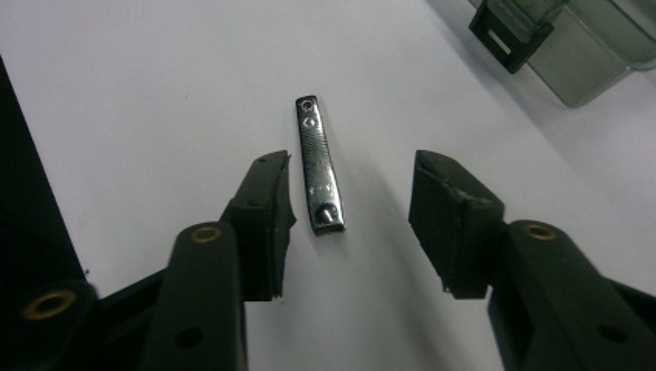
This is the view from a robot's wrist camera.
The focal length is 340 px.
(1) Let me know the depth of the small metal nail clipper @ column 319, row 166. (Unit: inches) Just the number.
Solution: 5.0
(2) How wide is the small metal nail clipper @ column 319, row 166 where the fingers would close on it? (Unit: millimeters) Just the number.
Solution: 11
